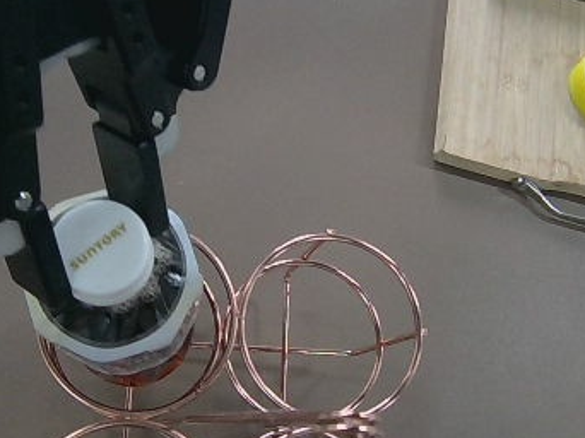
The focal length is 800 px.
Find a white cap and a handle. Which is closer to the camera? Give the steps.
White cap: pixel (106, 252), depth ~ 29.0 cm
Handle: pixel (522, 183), depth ~ 56.2 cm
Compare the depths: 29.0 < 56.2
Closer: white cap
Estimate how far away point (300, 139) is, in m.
0.539
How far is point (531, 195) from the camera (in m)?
0.565
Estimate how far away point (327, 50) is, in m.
0.568
